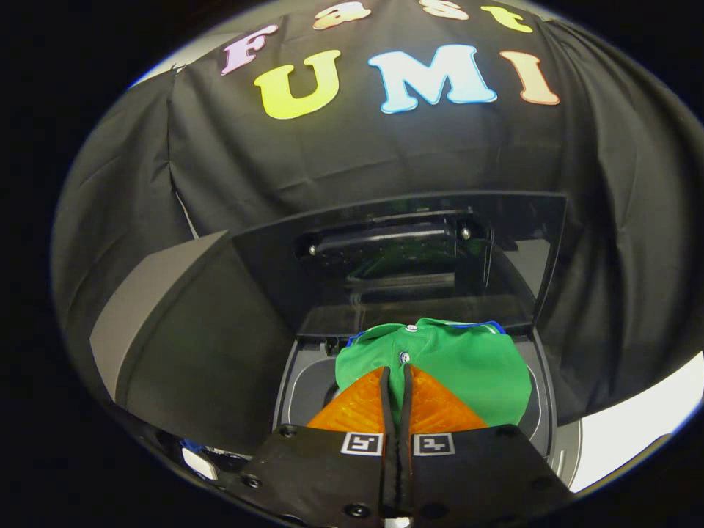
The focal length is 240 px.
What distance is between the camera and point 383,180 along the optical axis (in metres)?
0.726

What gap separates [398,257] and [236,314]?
0.748 feet

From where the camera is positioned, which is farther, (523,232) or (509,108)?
(509,108)

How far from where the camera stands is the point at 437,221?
0.712ft

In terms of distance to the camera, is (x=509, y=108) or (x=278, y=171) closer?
(x=509, y=108)

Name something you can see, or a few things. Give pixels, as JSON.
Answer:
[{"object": "washing machine", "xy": [542, 411]}, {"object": "green garment", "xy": [455, 363]}]

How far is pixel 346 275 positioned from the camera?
278 millimetres

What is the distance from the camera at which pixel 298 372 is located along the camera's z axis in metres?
0.341

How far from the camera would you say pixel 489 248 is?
0.728ft

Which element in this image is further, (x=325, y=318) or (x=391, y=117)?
(x=391, y=117)

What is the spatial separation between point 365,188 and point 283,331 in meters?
0.582

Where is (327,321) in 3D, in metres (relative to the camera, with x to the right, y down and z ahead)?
(-0.039, 0.096, 0.346)

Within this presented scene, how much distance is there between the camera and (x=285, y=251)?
0.268 metres

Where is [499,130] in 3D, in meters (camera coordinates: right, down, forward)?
(0.427, -0.496, 0.535)

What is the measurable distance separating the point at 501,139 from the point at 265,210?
0.868 metres

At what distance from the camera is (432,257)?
241 millimetres

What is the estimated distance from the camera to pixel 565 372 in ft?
1.918

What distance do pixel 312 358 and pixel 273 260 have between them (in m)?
0.191
